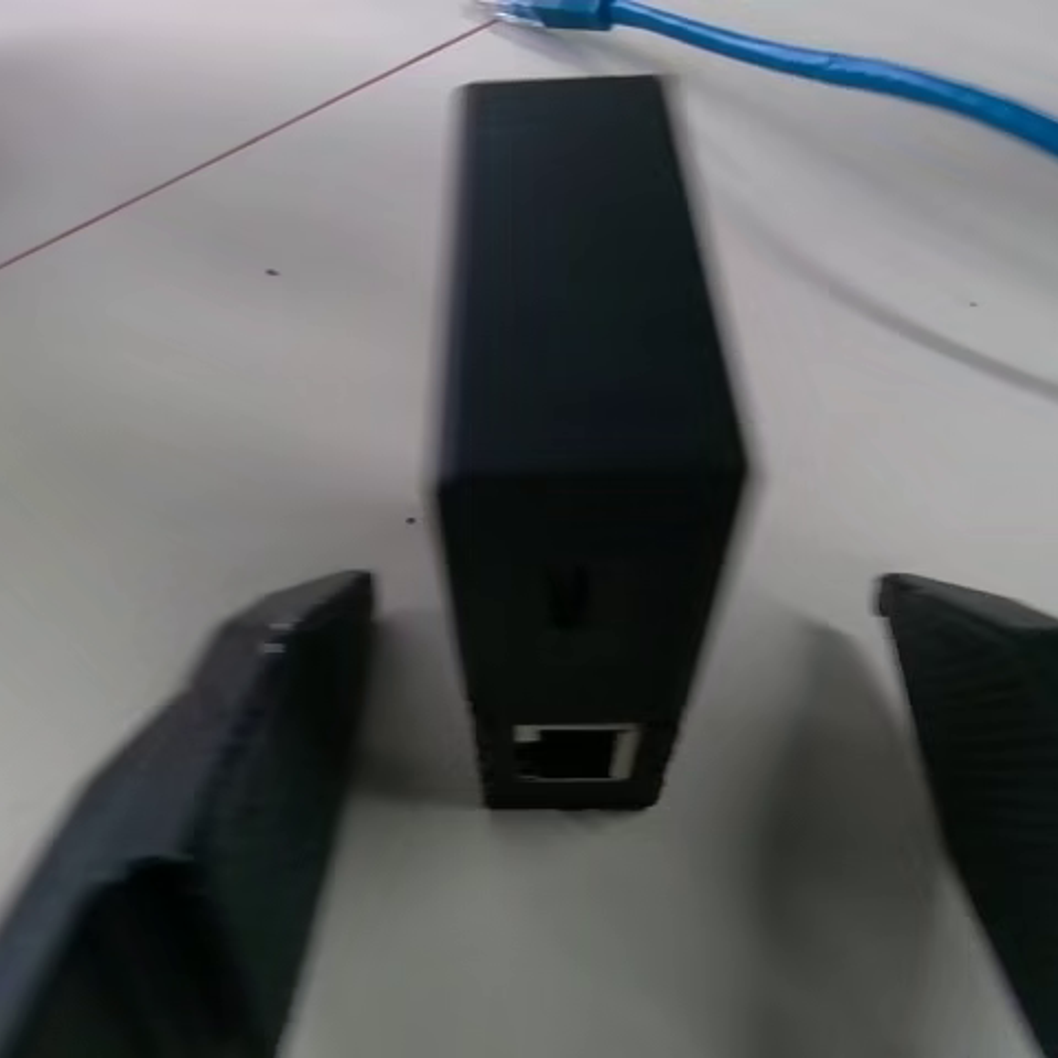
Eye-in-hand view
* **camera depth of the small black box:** 2.2 inches
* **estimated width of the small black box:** 0.8 inches
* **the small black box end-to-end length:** 2.8 inches
